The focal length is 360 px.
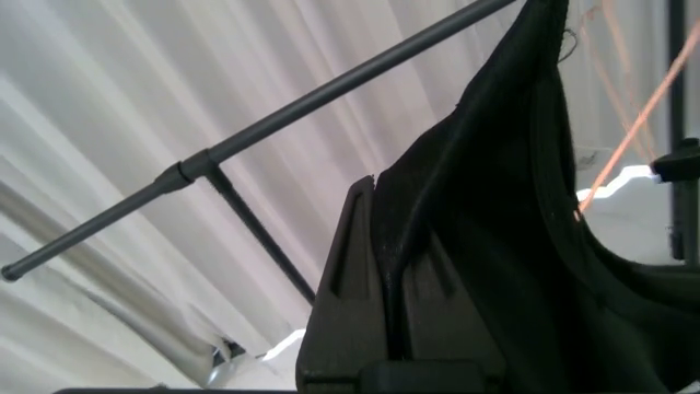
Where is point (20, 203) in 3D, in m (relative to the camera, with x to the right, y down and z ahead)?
(-1.048, 0.014, 1.138)

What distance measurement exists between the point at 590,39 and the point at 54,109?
65.49 inches

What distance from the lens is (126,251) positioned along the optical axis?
1260mm

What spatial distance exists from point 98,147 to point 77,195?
0.645 ft

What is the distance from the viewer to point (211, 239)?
1320 millimetres

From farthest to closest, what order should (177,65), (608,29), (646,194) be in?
(646,194) > (608,29) > (177,65)

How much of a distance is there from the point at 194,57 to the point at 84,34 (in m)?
0.269

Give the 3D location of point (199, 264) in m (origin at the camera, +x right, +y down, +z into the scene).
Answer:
(-0.555, 0.247, 1.340)

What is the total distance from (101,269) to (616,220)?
6.411 ft

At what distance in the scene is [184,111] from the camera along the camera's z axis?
1.073 m

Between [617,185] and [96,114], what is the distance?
75.33 inches

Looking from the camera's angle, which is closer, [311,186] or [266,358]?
[311,186]

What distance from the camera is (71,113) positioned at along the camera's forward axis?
3.350 ft

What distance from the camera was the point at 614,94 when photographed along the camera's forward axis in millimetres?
1279

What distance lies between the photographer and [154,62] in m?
0.995

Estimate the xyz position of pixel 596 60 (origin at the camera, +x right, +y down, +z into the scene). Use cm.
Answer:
(84.9, -47.0, 121.1)

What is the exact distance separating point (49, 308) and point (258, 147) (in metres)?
0.952

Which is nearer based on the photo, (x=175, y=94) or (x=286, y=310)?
(x=175, y=94)

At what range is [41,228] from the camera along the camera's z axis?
46.75 inches

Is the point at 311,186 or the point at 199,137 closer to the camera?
the point at 199,137

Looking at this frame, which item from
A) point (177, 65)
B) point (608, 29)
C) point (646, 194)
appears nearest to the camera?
point (177, 65)

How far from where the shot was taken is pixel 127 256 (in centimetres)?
127.1

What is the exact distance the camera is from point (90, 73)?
0.981 metres
